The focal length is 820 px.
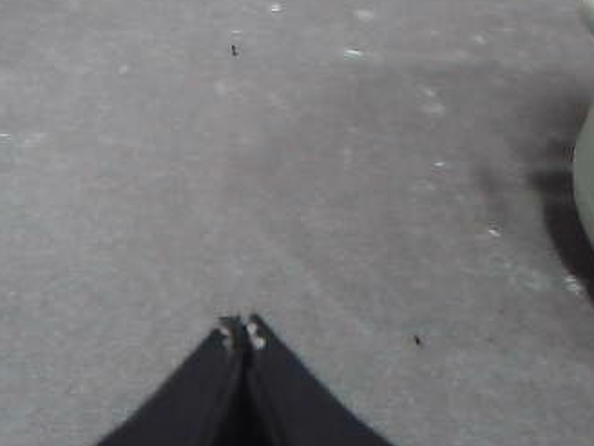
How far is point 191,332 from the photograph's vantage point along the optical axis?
301mm

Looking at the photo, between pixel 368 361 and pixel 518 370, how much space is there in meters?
0.06

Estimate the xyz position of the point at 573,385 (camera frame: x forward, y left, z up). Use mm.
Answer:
(307, -98, -58)

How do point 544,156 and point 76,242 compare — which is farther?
point 544,156

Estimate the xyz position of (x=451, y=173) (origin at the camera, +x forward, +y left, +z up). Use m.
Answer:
(0.419, -0.078, 0.025)

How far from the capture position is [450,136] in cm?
45.0

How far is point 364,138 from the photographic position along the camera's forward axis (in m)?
0.44

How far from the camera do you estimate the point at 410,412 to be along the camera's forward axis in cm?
28.6

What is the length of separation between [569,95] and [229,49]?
0.692ft

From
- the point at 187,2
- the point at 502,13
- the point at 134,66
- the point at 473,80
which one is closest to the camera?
the point at 134,66

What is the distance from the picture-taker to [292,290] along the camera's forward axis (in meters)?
0.33

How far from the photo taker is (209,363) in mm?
111

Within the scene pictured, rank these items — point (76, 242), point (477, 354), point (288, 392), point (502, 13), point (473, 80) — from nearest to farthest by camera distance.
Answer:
point (288, 392), point (477, 354), point (76, 242), point (473, 80), point (502, 13)

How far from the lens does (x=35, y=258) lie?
322 mm

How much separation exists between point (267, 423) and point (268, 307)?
0.730ft

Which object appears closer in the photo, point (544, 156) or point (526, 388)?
point (526, 388)

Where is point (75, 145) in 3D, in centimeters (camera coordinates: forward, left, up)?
(39.4, 10.8, 3.8)

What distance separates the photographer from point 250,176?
394 millimetres

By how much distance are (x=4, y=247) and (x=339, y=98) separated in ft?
0.73

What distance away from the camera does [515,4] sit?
64.0 cm

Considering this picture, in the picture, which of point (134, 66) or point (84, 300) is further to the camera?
point (134, 66)

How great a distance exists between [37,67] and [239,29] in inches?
5.62

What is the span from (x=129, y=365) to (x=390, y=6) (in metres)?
0.41
